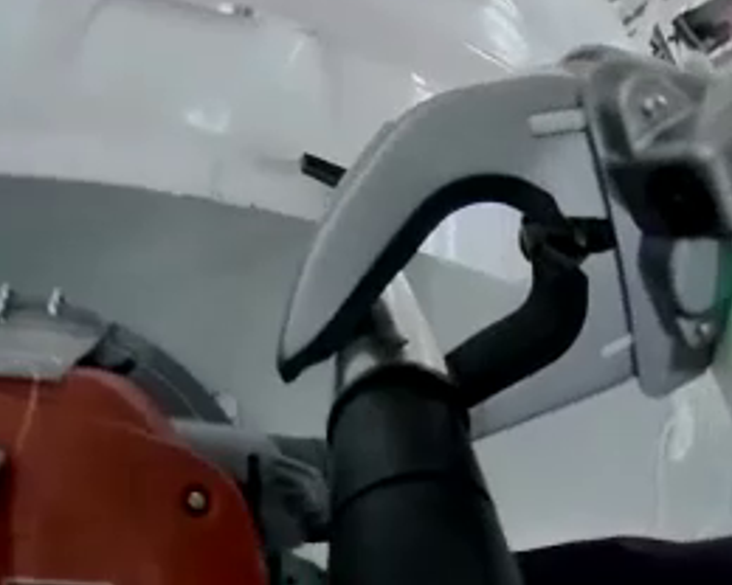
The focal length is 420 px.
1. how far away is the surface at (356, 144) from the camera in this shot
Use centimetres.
103.4
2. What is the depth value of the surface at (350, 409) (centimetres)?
9.8
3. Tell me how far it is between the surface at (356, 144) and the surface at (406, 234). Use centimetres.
97.8
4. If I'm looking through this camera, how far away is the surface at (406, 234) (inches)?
4.5
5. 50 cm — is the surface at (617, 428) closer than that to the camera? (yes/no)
No.
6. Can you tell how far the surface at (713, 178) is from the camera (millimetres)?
79
